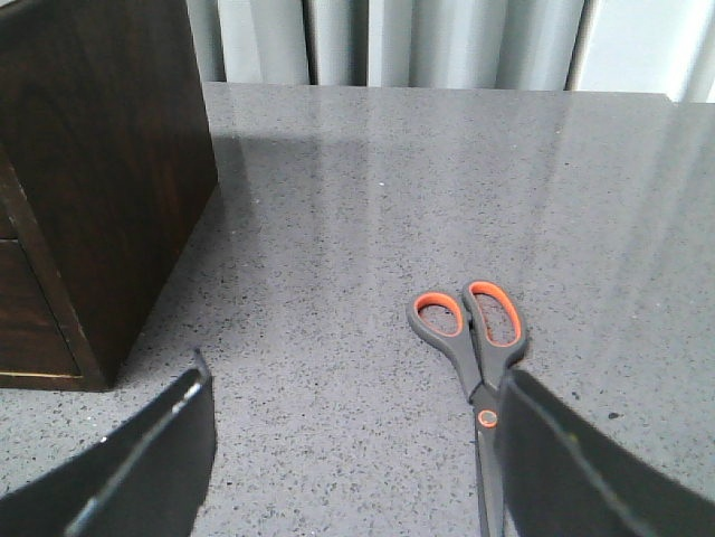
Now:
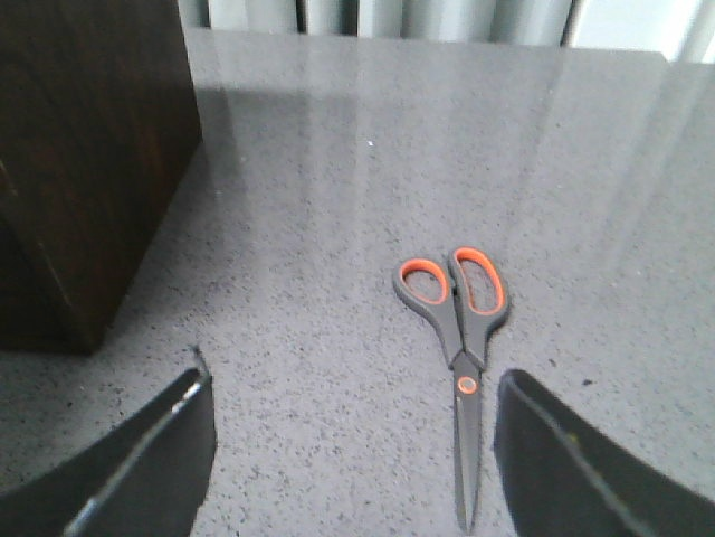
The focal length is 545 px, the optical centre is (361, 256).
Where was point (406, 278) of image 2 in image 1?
[420, 311]
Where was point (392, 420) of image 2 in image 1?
[411, 455]
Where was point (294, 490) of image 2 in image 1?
[310, 530]
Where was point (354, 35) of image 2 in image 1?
[364, 85]
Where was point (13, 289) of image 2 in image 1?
[30, 323]
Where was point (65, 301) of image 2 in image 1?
[80, 335]
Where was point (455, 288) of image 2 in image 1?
[471, 321]
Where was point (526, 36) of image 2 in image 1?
[531, 81]
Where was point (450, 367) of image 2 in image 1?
[469, 401]
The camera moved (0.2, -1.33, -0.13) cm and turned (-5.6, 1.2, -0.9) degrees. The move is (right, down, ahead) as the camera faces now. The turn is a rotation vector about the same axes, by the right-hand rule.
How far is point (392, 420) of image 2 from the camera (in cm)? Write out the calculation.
Same point in image 1: (411, 455)
Lens distortion: small
Without the rotation = (411, 455) rotated by (5.6, -1.2, 0.9) degrees = (396, 397)
Disparity in y = 397 − 420 = -23 px
Pixels from centre = 397 − 256 = 141 px
Depth = (focal length × move down − pixels from centre × move ahead) ÷ disparity = (545 × (-1.33) − 141 × (-0.13)) ÷ (-23) = (-724.85 − (-18.33)) ÷ (-23) = -706.52 ÷ (-23) = 30.7 cm
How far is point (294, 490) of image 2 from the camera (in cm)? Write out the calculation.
Same point in image 1: (310, 530)
Lens distortion: small
Without the rotation = (310, 530) rotated by (5.6, -1.2, 0.9) degrees = (297, 466)
Disparity in y = 466 − 490 = -24 px
Pixels from centre = 466 − 256 = 210 px
Depth = (focal length × move down − pixels from centre × move ahead) ÷ disparity = (545 × (-1.33) − 210 × (-0.13)) ÷ (-24) = (-724.85 − (-27.3)) ÷ (-24) = -697.55 ÷ (-24) = 29.1 cm
